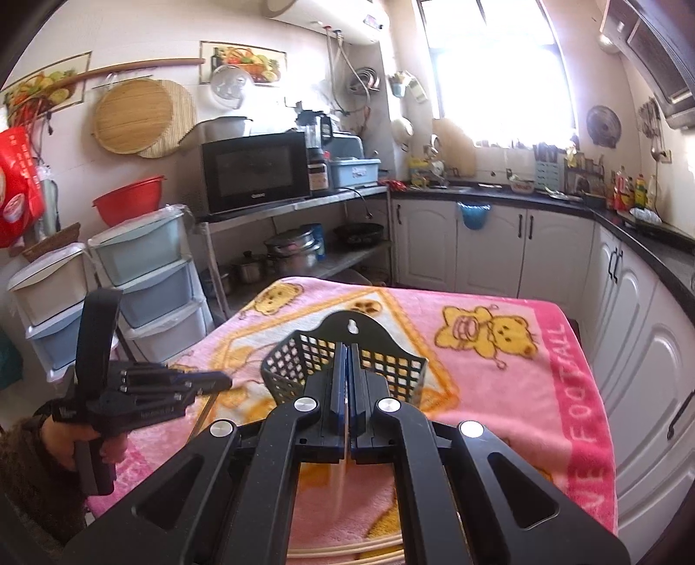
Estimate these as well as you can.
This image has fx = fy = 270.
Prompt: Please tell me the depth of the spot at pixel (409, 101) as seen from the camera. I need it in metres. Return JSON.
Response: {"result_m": 1.72}

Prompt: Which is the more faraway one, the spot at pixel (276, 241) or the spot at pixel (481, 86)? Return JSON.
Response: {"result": "spot at pixel (481, 86)"}

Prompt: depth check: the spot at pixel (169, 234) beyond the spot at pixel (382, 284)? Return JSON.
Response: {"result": false}

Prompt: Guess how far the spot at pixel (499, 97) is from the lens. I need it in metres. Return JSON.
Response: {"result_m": 1.38}

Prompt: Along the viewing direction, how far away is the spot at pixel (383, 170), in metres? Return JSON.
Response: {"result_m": 1.62}

